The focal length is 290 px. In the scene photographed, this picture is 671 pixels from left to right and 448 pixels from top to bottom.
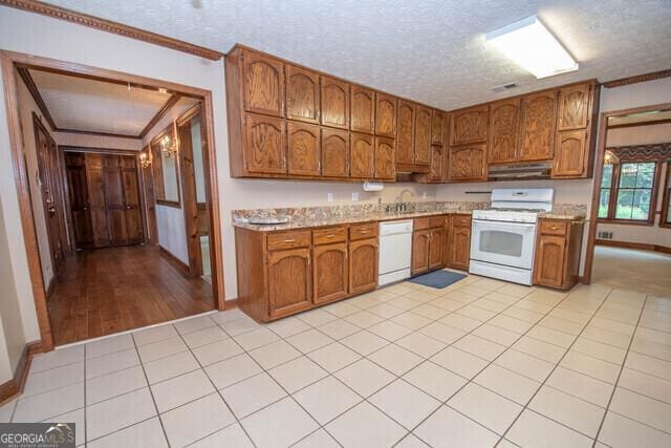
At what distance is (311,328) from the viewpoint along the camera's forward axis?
8.68 ft

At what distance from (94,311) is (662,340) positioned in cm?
530

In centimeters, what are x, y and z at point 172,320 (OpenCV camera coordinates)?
(-159, 94, 283)

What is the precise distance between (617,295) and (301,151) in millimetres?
4075

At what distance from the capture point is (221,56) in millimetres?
2785

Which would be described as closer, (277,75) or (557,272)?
(277,75)

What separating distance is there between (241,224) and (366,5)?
209 centimetres

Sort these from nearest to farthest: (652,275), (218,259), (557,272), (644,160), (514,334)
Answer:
(514,334), (218,259), (557,272), (652,275), (644,160)

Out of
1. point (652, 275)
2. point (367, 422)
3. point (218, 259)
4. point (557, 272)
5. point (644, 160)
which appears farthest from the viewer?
point (644, 160)

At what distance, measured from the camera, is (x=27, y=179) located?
85.2 inches

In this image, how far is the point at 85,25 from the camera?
2.19 m

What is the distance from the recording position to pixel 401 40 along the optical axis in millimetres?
2492

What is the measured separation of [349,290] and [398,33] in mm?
2520

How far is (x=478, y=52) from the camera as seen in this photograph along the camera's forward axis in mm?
2742

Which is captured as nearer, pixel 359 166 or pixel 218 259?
pixel 218 259

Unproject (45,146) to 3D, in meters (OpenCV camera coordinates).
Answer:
(-4.57, -1.22, 4.57)

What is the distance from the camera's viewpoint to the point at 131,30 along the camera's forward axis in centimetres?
230

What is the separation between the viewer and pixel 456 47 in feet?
8.61

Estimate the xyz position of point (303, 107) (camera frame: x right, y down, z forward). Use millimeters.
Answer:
(-336, -1222, 3051)

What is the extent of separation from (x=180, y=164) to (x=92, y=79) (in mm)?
1691

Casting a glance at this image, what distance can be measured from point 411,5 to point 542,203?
3.38 meters

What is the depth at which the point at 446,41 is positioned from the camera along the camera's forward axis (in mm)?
2508

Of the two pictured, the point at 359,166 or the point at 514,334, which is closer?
the point at 514,334
